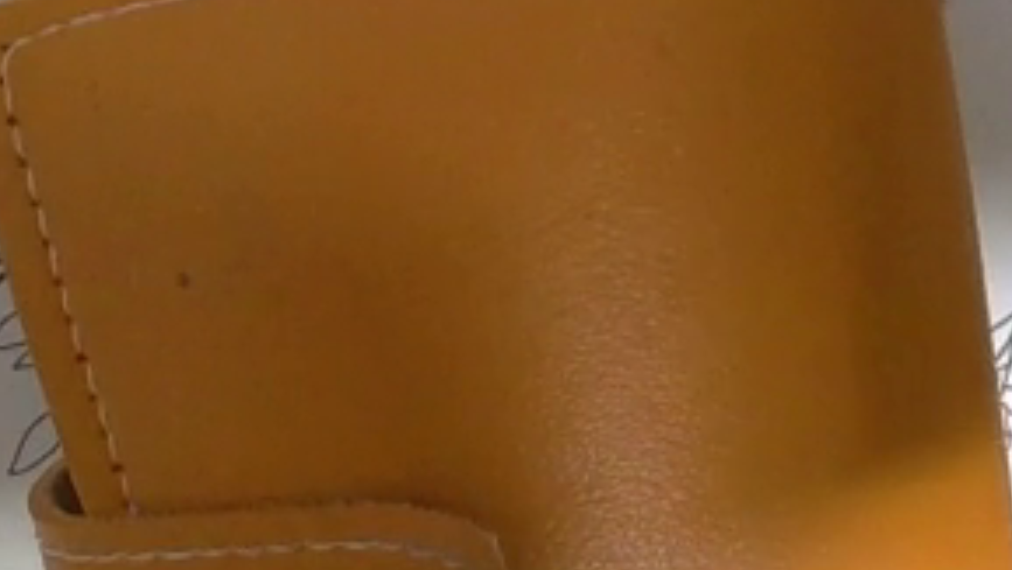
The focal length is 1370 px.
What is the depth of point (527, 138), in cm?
9.6
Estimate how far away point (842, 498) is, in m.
0.106
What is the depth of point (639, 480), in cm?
10.1
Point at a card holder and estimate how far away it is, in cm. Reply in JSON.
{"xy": [488, 229], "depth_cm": 9.7}
